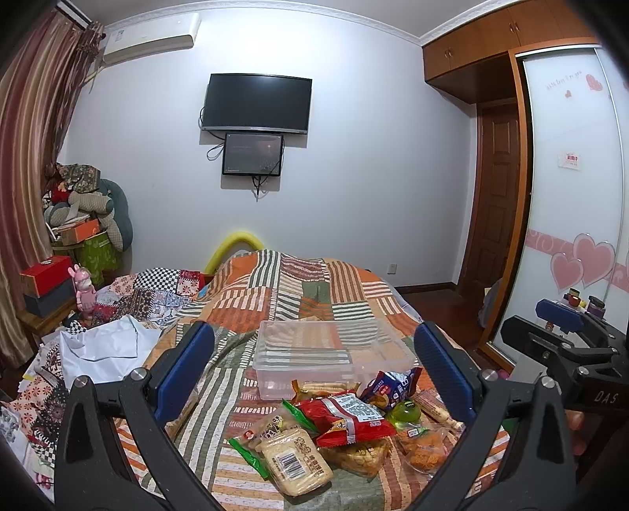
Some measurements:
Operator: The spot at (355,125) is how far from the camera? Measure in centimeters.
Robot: 161.8 centimeters
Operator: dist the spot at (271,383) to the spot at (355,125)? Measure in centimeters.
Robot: 178.0 centimeters
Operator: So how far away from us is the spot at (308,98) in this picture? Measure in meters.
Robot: 1.424 meters
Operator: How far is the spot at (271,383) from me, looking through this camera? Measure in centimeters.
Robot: 32.0 centimeters
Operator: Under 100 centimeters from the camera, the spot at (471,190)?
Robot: No
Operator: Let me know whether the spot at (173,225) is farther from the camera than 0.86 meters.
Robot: Yes
